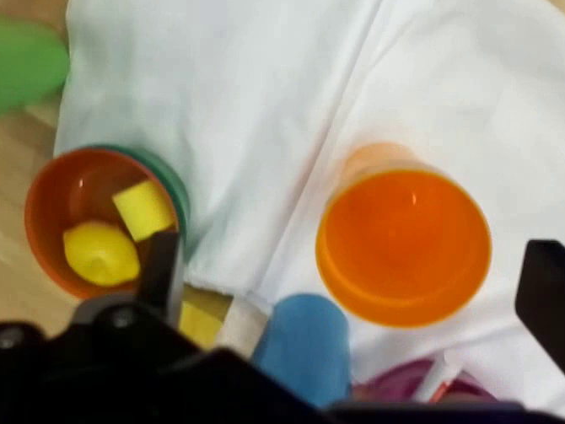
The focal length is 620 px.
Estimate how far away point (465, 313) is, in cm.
47.3
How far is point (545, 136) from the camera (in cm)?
43.2
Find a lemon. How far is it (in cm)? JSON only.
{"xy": [100, 254], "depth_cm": 44.9}
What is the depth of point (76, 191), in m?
0.489
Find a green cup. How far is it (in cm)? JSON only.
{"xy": [16, 62], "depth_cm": 39.2}
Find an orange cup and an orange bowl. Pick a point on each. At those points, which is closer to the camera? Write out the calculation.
Orange cup: pixel (402, 249), depth ~ 35.4 cm
Orange bowl: pixel (51, 209), depth ~ 47.5 cm
Depths: 35.4 < 47.5
Closer to the camera: orange cup
